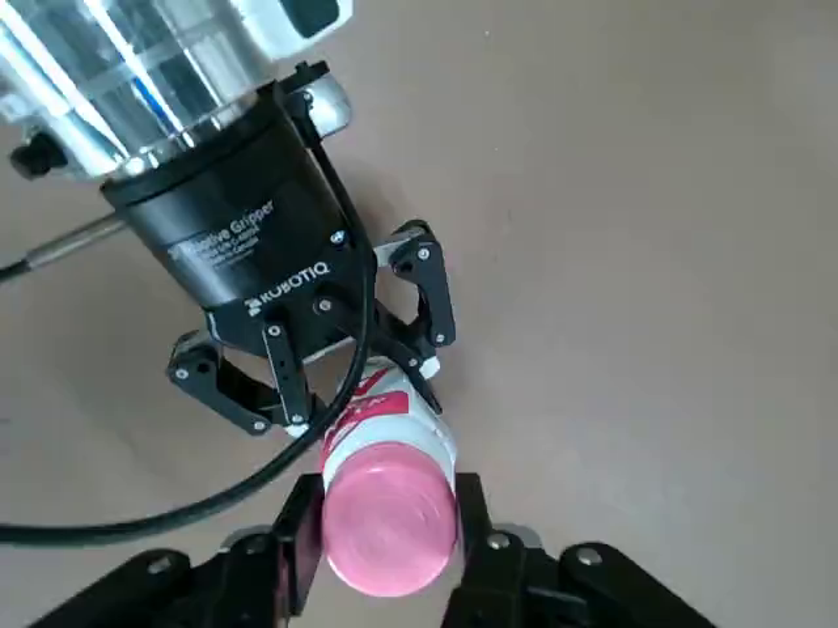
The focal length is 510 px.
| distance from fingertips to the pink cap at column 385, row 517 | 23 millimetres |
